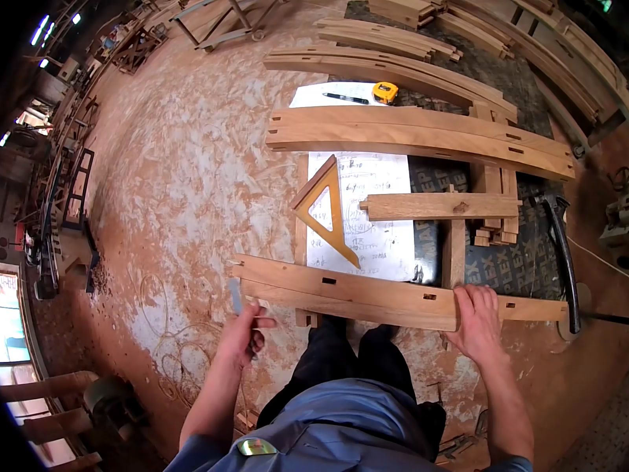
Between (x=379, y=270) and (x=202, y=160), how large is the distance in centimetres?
159.3

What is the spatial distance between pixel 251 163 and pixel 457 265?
1.366m

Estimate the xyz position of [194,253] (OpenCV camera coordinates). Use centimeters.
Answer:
(-81.7, 11.3, 150.1)

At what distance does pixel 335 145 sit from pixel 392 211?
178mm

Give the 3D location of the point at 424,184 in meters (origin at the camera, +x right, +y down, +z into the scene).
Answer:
(0.260, -0.127, 0.529)

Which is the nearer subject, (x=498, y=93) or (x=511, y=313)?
(x=511, y=313)

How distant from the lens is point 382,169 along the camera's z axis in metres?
0.468

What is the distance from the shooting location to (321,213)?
48.1cm

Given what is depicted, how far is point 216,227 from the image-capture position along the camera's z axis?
4.860 feet

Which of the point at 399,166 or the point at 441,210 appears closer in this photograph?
the point at 441,210

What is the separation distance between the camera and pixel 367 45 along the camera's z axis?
612mm

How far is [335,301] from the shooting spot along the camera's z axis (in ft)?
1.353

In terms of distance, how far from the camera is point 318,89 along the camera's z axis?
2.057ft

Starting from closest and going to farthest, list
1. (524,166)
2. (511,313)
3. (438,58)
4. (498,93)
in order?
(511,313)
(524,166)
(498,93)
(438,58)

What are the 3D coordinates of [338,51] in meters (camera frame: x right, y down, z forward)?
(0.055, -0.565, 0.578)

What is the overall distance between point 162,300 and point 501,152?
2071 millimetres

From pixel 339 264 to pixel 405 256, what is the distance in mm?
128

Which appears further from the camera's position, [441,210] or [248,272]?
[248,272]

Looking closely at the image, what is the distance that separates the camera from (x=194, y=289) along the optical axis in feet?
4.893

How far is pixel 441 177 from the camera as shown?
52.2cm

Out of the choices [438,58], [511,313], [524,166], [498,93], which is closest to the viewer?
[511,313]

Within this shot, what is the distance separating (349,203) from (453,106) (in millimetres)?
449

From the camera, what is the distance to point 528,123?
0.466 m
